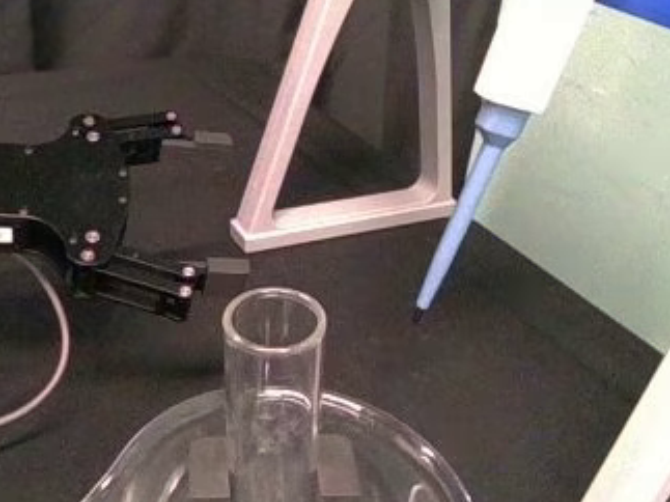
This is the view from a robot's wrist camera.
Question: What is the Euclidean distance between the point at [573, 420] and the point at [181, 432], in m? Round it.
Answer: 0.29m

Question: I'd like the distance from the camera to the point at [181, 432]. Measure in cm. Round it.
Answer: Maybe 20cm.

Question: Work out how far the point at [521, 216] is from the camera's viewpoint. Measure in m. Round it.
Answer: I'd say 0.98m.

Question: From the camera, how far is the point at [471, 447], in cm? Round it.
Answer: Looks like 41cm.

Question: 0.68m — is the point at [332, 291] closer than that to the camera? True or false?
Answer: True

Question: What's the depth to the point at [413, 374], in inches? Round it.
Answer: 18in.

